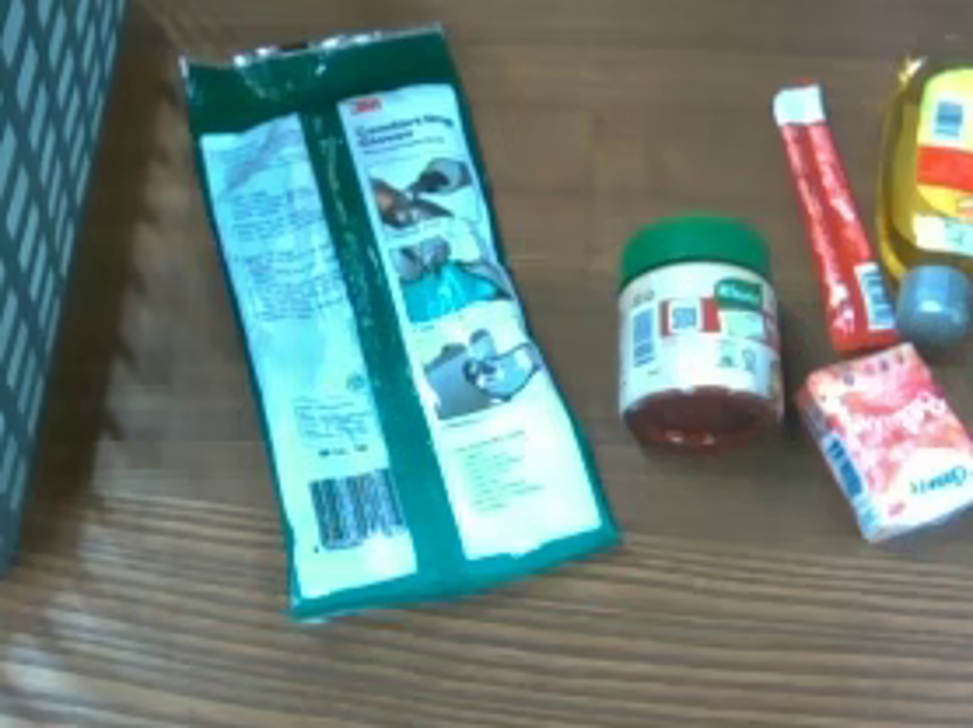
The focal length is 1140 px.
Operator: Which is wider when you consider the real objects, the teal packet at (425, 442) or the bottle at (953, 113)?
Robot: the teal packet
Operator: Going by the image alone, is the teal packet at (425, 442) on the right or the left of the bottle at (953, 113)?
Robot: left
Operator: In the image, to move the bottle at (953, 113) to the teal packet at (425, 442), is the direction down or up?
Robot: down
